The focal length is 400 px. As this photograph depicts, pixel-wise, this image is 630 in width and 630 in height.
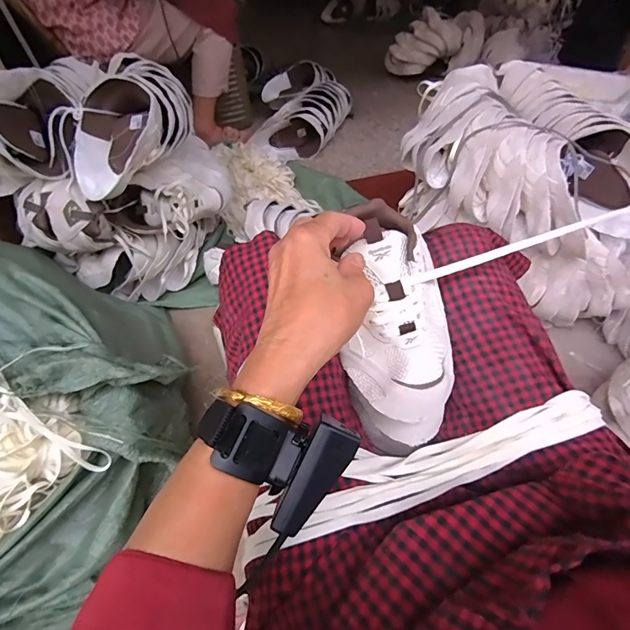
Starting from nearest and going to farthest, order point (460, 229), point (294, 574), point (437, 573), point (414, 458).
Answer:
point (437, 573)
point (294, 574)
point (414, 458)
point (460, 229)

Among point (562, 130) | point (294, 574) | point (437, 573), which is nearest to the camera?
point (437, 573)

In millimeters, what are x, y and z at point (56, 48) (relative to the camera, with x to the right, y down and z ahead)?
(-702, -724, 1094)

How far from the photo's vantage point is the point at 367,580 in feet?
0.902

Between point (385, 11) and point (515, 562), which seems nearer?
point (515, 562)

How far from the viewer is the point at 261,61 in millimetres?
1741

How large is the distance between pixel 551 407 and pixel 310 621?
0.264 meters

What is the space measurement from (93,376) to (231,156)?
86.8cm

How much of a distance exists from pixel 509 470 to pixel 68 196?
77.0cm

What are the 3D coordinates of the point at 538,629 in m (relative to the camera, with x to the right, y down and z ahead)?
(0.099, 0.139, 0.178)

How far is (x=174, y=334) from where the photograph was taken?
0.813 metres

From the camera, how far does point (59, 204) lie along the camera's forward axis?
0.699m

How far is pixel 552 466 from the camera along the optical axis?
34.0cm

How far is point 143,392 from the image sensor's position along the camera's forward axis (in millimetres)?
594

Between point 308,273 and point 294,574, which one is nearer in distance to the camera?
point 308,273

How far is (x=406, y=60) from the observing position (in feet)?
5.287

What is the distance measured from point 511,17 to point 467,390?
6.259 feet

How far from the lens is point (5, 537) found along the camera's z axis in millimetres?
512

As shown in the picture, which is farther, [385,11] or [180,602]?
[385,11]

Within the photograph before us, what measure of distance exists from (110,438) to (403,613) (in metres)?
0.443

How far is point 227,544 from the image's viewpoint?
20.1cm

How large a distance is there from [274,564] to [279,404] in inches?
6.63

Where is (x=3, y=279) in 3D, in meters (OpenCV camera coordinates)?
(-0.471, -0.054, 0.610)
